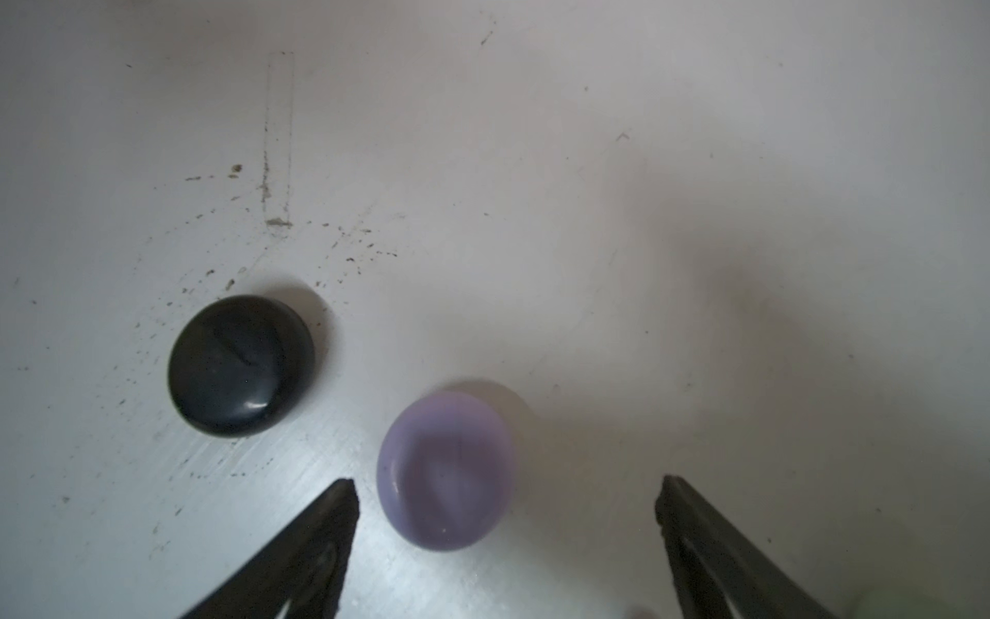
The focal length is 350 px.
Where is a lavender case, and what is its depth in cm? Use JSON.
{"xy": [445, 471], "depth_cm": 11.7}
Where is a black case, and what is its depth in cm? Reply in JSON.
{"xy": [241, 364], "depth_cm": 12.3}
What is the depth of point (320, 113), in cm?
16.4
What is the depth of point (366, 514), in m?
0.133
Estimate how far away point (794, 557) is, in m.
0.132
